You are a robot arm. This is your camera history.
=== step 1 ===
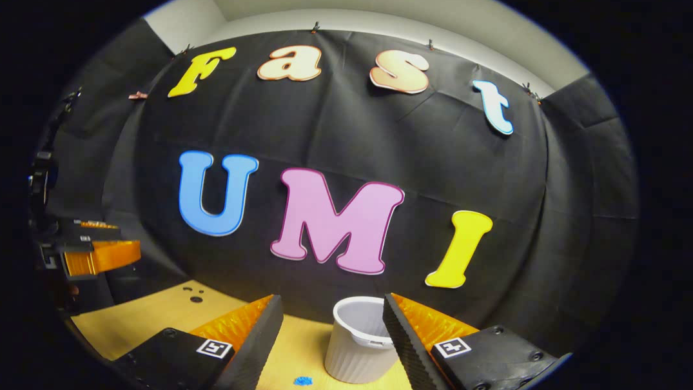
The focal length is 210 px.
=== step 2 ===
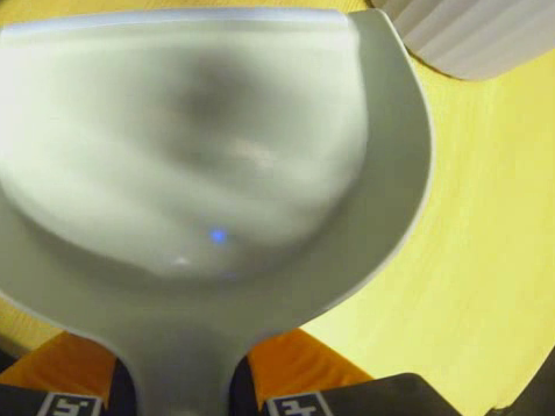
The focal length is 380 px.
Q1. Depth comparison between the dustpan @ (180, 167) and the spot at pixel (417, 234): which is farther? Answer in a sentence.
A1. Between the dustpan @ (180, 167) and the spot at pixel (417, 234), the greater distance from the camera belongs to the spot at pixel (417, 234).

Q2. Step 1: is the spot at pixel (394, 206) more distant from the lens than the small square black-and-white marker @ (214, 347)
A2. Yes.

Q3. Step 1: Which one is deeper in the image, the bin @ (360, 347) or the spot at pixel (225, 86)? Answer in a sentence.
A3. Of the spot at pixel (225, 86) and the bin @ (360, 347), the one sitting further away is the spot at pixel (225, 86).

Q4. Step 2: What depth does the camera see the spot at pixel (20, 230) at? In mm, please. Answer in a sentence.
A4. Relative to the camera, the spot at pixel (20, 230) sits at a depth of 132mm.

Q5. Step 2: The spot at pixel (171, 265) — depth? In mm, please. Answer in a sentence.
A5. The spot at pixel (171, 265) sits 155mm from the camera.

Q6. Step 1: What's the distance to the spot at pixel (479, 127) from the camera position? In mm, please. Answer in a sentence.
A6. The distance from the camera to the spot at pixel (479, 127) is 556mm.

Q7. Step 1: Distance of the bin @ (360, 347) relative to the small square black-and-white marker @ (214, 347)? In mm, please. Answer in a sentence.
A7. From the small square black-and-white marker @ (214, 347) to the bin @ (360, 347) it is 377mm.

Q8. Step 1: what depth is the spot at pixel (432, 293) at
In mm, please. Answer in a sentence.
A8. Along the camera's viewing axis, the spot at pixel (432, 293) is 596mm out.

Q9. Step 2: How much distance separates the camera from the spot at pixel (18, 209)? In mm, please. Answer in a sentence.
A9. The spot at pixel (18, 209) is at a depth of 137mm.

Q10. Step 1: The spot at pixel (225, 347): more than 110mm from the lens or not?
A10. No.

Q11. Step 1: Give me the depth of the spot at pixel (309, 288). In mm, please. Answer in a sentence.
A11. The scene depth at the spot at pixel (309, 288) is 623mm.

